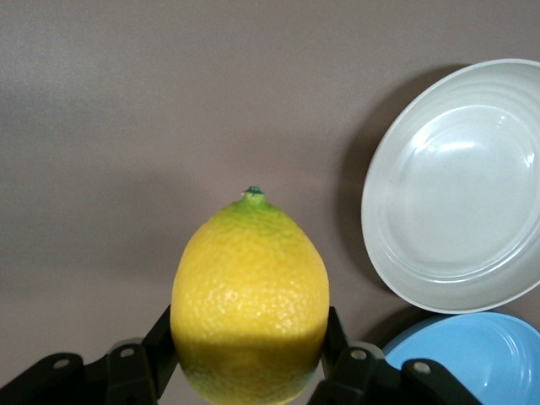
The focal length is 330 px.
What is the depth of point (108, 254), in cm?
25.0
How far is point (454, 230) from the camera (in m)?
0.28
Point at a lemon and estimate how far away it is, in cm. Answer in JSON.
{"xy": [250, 303], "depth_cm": 10.7}
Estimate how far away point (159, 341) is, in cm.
12.4
